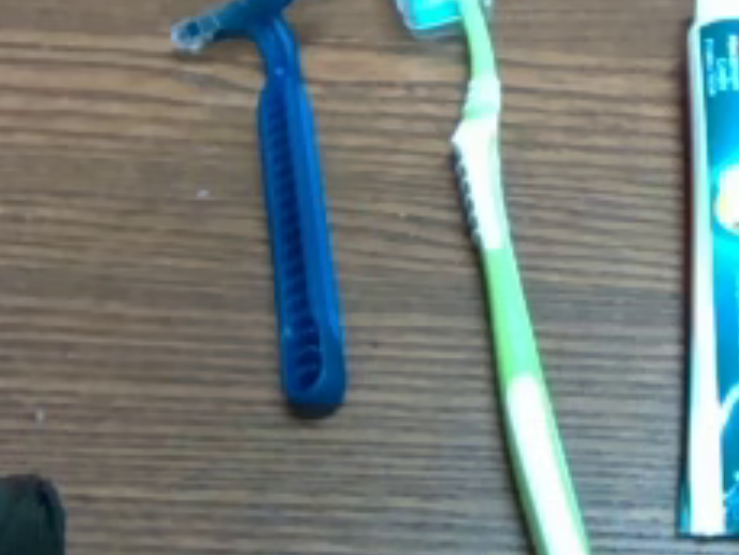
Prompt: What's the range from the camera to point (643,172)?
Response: approx. 25.0 centimeters

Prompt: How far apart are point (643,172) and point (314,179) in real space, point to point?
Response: approx. 7.9 centimeters

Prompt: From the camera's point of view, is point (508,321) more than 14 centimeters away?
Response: yes

